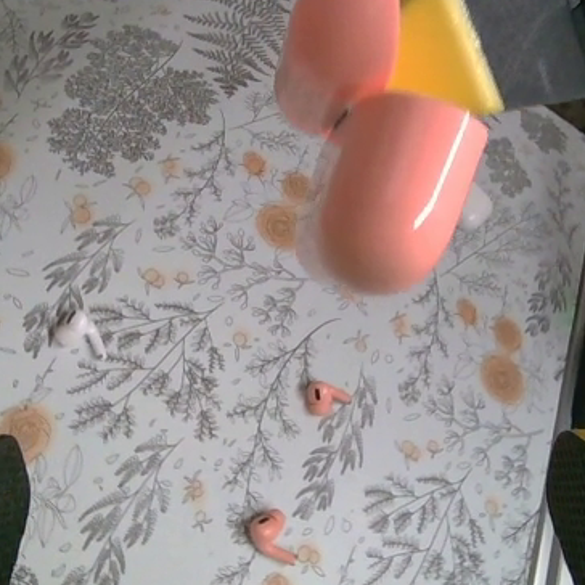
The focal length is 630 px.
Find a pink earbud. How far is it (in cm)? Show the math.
Pixel: (267, 523)
Opposite edges: (263, 513), (275, 558)
Apparent span = √((275 − 263)² + (558 − 513)²) = 47 px
True span ≈ 2.5 cm
Depth = focal length × true span / apparent span = 630 × 2.5 / 47 = 33.5 cm
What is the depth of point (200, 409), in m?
0.372
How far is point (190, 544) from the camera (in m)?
0.334
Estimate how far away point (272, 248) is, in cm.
44.9
